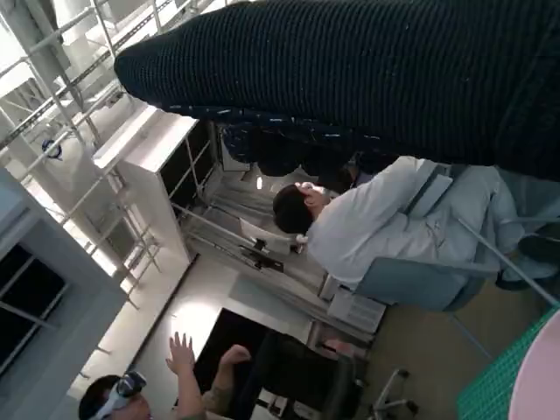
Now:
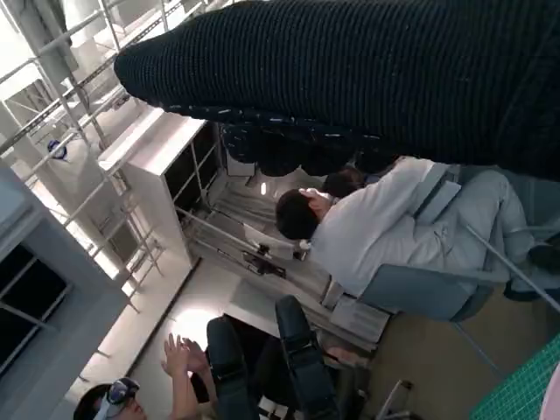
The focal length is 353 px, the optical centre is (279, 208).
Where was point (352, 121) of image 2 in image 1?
on the gripper
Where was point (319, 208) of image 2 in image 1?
[315, 205]
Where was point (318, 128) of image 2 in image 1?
on the gripper
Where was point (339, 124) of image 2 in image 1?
on the gripper
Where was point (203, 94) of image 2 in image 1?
on the gripper
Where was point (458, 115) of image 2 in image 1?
on the gripper
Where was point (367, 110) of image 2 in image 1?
on the gripper
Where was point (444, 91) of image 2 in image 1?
on the gripper
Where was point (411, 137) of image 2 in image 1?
on the gripper
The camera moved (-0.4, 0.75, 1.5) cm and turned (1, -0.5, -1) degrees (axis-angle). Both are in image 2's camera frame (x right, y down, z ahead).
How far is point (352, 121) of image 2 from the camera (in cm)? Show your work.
Same point in image 1: it moves with the camera, so can't triangulate
Depth: about 6.4 cm
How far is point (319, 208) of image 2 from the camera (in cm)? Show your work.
Same point in image 1: (315, 205)
Lens distortion: small
Without the rotation = (315, 205) rotated by (-1, 0.5, 1) degrees = (318, 212)
Disparity in y = 212 - 208 = 4 px, too small to triangulate
Depth: about 114.7 cm
